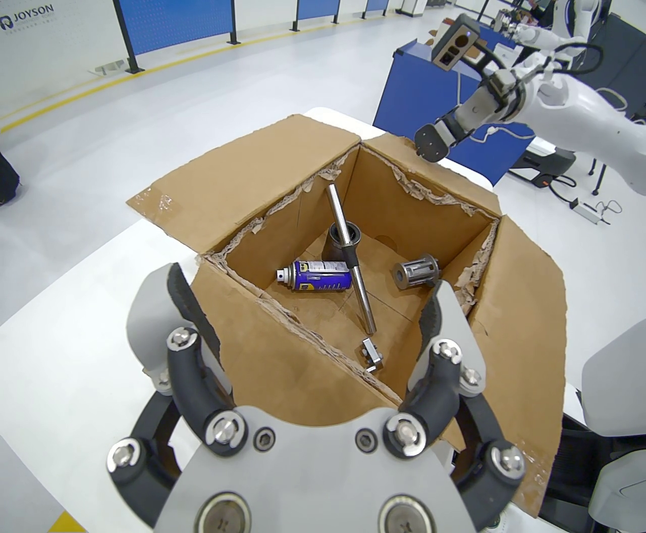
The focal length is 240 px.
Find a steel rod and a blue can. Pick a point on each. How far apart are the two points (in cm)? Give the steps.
Steel rod: pixel (350, 257), depth ≈ 35.2 cm
Blue can: pixel (316, 275), depth ≈ 35.1 cm
Offset in the image plane ≈ 5.6 cm
Depth offset = 35.2 - 35.1 = 0.1 cm
Distance = √(offset in the image plane² + depth offset²) = √(5.6² + 0.1²) = 5.6 cm
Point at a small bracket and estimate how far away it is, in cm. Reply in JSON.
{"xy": [370, 354], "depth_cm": 32.4}
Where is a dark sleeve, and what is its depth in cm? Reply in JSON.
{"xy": [336, 243], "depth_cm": 36.2}
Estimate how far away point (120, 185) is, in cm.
135.8
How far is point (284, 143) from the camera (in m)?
0.32
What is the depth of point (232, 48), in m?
2.86
